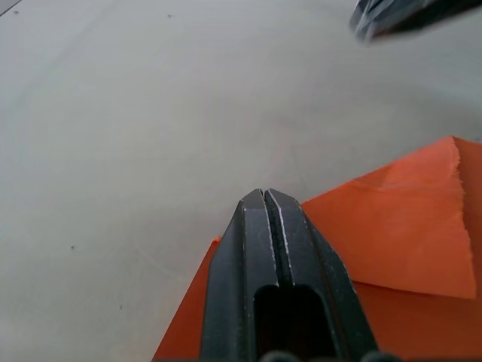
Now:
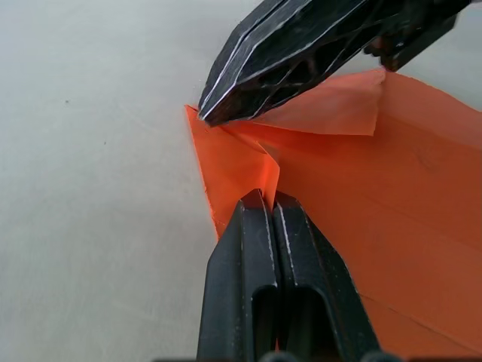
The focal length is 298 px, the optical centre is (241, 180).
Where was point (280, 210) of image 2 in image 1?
on the gripper
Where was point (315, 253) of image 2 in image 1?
on the gripper
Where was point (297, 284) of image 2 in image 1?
on the gripper
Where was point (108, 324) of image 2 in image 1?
out of view
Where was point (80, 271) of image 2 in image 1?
out of view
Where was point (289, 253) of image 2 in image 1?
on the gripper
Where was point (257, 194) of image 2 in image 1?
on the gripper
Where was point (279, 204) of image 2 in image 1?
on the gripper
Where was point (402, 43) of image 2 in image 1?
out of view
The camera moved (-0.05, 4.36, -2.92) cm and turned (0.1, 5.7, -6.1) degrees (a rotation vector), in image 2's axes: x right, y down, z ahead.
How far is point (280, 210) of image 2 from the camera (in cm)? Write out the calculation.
In image 1: it moves with the camera, so can't triangulate
Estimated depth ≈ 7.5 cm
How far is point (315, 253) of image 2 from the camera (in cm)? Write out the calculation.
In image 1: it moves with the camera, so can't triangulate
Estimated depth ≈ 6.5 cm
